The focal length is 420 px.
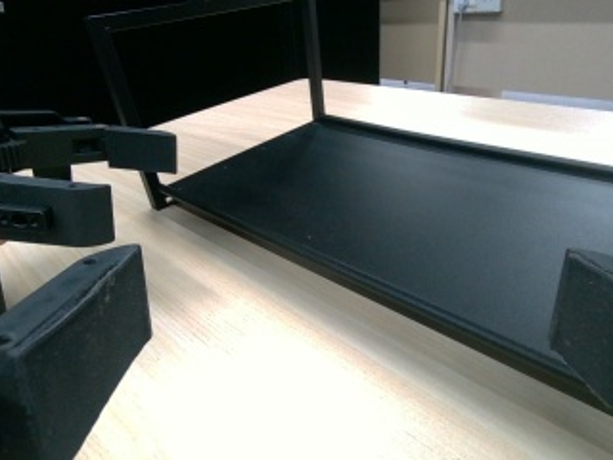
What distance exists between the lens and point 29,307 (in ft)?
0.213

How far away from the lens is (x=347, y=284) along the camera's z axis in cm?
26.4

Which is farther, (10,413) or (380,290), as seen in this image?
(380,290)

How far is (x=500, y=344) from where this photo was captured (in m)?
0.203

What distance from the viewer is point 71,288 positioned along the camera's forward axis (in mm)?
71

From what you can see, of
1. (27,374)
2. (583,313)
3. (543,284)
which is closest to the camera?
(27,374)

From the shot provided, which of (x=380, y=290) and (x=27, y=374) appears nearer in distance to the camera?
(x=27, y=374)

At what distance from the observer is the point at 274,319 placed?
24.5cm

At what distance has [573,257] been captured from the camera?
85 mm

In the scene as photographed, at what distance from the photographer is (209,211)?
13.72 inches

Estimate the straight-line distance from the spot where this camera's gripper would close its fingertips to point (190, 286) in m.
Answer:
0.192

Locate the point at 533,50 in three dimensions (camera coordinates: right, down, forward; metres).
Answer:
(0.778, -0.613, 1.415)

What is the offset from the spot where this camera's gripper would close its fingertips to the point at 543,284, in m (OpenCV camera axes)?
(0.126, 0.022, 0.123)

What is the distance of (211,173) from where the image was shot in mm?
411

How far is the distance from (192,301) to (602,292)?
0.759ft

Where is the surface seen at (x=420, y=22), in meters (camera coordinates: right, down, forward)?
(0.401, -0.730, 1.456)

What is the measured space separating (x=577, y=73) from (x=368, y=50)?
74.1cm

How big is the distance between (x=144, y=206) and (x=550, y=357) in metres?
0.342

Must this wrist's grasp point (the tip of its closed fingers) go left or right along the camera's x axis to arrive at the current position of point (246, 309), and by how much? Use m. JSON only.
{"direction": "left", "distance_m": 0.046}

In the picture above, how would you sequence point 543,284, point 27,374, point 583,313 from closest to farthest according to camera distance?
point 27,374 → point 583,313 → point 543,284

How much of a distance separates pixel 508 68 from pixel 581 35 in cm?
22.5

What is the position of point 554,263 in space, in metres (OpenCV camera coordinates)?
(0.151, 0.021, 0.252)

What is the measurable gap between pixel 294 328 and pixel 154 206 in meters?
0.213

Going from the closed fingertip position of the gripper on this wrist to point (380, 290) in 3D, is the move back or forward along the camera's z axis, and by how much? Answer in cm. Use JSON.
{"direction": "forward", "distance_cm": 13.5}

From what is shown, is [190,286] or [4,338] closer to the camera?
[4,338]

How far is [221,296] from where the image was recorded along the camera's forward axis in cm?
26.9

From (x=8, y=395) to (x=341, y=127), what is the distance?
46.4 centimetres
